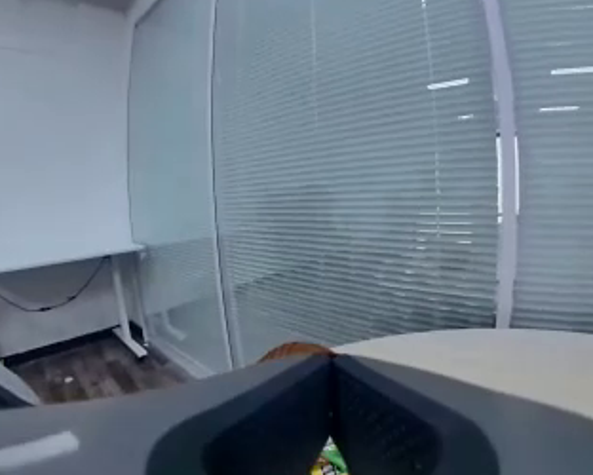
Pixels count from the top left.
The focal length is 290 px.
Distance from camera: which is greater, pixel <192, 143> or pixel <158, 179>? Answer: pixel <158, 179>
quick check: pixel <179, 92> or pixel <92, 173> closer to cam? Answer: pixel <179, 92>
If you stretched a string from pixel <179, 92> straight to pixel <192, 143>, how long would it be? Answer: approximately 0.33 m
